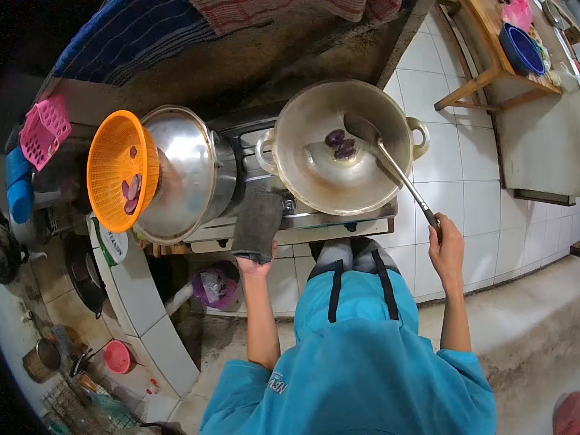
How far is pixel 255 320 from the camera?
0.451 m

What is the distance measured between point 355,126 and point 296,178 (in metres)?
0.193

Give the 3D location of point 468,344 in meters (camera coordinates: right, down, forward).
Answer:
(0.341, 0.256, 0.277)

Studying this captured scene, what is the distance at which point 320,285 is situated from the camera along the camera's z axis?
0.575 metres

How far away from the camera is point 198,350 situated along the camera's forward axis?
41.06 inches

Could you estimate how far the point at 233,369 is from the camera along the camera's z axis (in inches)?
13.43

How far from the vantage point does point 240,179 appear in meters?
0.619

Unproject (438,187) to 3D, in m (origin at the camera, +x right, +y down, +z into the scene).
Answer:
(0.942, -0.197, 1.185)

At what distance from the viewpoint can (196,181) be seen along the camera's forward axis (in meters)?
0.426

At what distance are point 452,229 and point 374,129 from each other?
28.3cm

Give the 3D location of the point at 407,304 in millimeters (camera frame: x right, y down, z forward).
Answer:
(272, 208, 441)

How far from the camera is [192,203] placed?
1.470ft

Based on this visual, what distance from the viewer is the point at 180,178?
1.354 feet

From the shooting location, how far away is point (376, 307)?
42.9 centimetres

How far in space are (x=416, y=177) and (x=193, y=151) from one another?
4.118ft

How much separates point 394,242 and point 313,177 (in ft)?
3.242

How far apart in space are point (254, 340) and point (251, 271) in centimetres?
15.7
